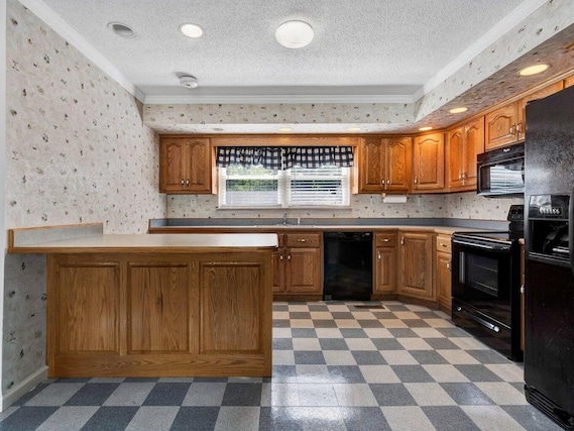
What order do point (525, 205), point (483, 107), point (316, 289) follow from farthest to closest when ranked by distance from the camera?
point (316, 289), point (483, 107), point (525, 205)

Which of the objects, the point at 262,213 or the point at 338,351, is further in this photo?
the point at 262,213

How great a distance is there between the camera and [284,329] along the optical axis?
316cm

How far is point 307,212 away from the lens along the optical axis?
4782mm

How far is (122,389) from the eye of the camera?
6.83 ft

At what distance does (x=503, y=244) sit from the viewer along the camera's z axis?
8.71ft

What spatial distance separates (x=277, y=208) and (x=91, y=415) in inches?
132

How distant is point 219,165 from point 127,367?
115 inches

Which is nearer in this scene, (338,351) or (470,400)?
(470,400)

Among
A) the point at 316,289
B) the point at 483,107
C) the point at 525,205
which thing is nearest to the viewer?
the point at 525,205

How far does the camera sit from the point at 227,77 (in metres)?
3.40

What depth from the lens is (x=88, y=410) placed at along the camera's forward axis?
186cm

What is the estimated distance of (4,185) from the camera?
1.86m

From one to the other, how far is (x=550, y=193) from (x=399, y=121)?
238 centimetres

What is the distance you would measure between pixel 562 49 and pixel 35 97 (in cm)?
348

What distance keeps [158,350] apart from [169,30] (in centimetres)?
235

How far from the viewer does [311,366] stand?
2.40m

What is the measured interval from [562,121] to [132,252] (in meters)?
2.57

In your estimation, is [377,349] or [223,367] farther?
[377,349]

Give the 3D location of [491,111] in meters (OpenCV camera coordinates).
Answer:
(2.06, -1.05, 3.35)

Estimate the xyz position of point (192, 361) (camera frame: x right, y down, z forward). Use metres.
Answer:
(-0.65, 1.00, 2.21)

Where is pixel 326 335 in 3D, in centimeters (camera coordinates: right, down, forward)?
(36, 110, 301)

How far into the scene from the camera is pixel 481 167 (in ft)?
11.1
